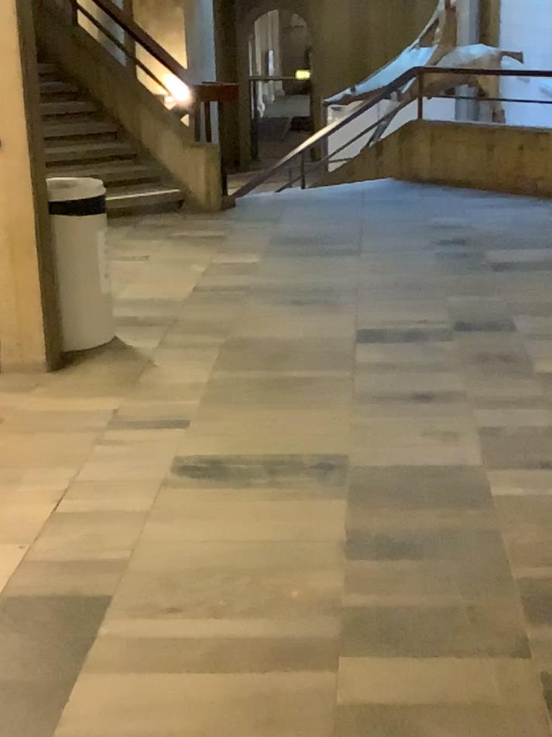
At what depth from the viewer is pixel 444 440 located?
14.0 ft

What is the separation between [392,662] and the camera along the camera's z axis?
9.42ft

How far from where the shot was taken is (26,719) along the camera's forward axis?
269 centimetres

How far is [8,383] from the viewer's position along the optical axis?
501 cm

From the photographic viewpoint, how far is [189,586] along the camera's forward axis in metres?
3.28

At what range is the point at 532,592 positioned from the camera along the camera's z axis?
3180 mm

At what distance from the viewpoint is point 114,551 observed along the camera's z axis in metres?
3.50

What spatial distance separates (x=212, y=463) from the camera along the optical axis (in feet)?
13.5
